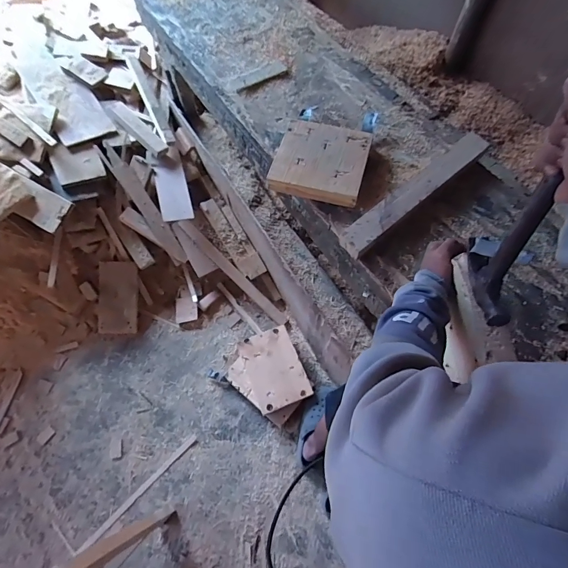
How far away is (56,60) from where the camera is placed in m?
1.500

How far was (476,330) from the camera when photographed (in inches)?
20.48

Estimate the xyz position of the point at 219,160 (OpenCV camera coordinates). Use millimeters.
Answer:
(-240, -461, 1378)

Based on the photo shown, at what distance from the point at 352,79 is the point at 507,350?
838 mm

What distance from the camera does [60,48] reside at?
5.047 feet

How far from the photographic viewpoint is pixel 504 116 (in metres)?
1.231

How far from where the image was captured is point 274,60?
103.7cm

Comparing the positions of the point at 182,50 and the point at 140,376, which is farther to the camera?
the point at 140,376

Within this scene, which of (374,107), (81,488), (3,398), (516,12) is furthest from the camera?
(3,398)

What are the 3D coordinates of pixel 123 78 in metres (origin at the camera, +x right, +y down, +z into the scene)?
(-0.657, -0.842, 1.515)

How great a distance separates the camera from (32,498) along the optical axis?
123.0 centimetres

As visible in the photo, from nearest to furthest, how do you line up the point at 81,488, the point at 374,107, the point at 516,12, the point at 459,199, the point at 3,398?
the point at 459,199
the point at 374,107
the point at 516,12
the point at 81,488
the point at 3,398

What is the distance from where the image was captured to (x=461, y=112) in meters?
1.266

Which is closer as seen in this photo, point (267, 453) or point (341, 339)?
point (341, 339)

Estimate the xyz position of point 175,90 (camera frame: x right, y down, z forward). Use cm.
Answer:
(-41.8, -74.4, 142.2)

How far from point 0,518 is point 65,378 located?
0.460 meters

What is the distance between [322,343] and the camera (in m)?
1.220

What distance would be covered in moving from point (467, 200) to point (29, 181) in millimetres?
1414

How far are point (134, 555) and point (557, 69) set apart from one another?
198.9cm

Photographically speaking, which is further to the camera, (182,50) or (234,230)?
(234,230)

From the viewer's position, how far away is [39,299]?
141.0 centimetres

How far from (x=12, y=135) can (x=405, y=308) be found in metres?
1.512

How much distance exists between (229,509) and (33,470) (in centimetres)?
68.8
